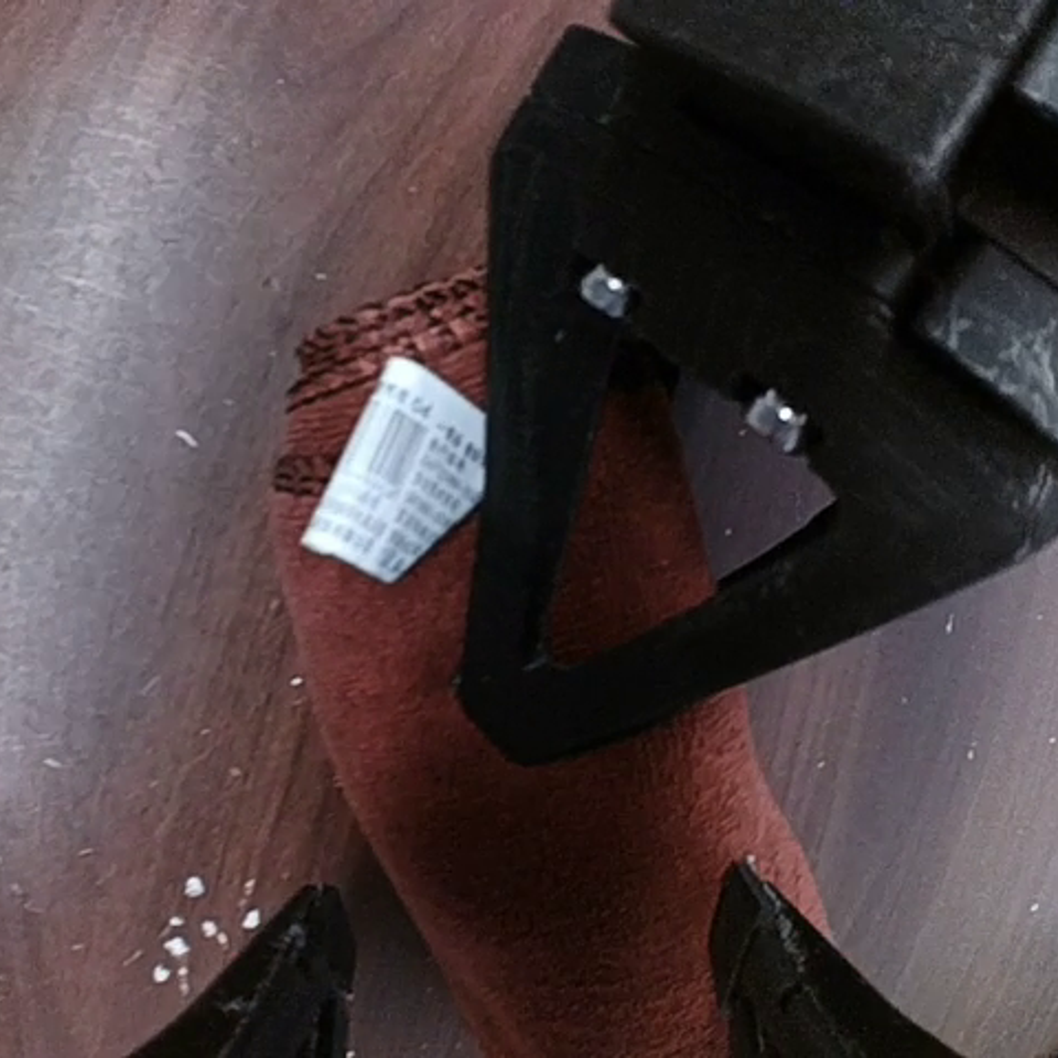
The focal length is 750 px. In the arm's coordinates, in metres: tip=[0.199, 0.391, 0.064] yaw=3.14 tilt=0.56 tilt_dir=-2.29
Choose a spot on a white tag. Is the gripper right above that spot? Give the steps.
White tag: pixel (408, 479)
Going straight down, the gripper lands at: (512, 896)
Error right in the image ≈ -0.013 m
Error up in the image ≈ 0.061 m
Image right, in the arm's axes = (cos(yaw), sin(yaw)) = (cos(3.14), sin(3.14)) = (-1.000, 0.002)
Image up, in the arm's axes = (-sin(yaw), cos(yaw)) = (-0.002, -1.000)
Move = error right · image right + error up · image up = -0.013 · (-1.000, 0.002) + 0.061 · (-0.002, -1.000) = (0.013, -0.061) m
Target = tip + move = (0.199, 0.391) + (0.013, -0.061) = (0.212, 0.330) m
Length of the move = √(0.013² + (-0.061)²) = 0.062 m
Lined up (within 0.02 m)? 0.062 ≥ 0.02, so no
